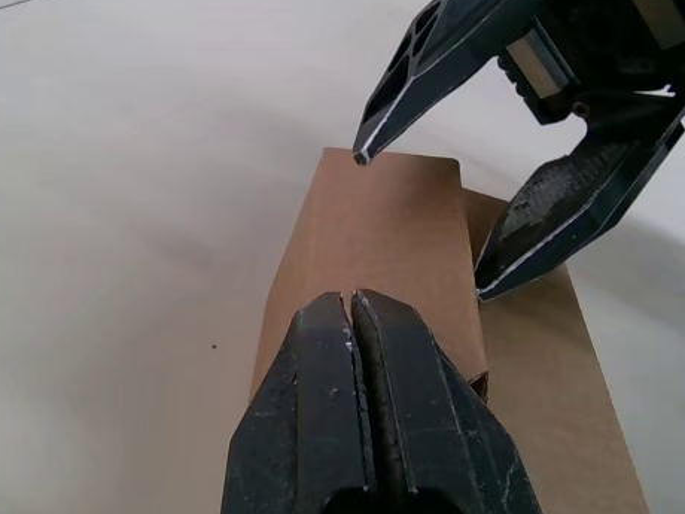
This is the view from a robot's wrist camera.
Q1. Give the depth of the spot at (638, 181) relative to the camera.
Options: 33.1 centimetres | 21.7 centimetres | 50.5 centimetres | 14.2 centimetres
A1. 14.2 centimetres

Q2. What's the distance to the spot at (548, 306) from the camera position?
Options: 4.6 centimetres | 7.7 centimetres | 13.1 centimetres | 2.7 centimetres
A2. 13.1 centimetres

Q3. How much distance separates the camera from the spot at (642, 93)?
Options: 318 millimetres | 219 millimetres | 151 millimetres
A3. 151 millimetres

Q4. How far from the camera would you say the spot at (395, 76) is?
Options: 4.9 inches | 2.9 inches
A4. 4.9 inches

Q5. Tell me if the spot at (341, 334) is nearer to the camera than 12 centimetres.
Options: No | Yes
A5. Yes

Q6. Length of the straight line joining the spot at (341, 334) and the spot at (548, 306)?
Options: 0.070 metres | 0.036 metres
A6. 0.070 metres

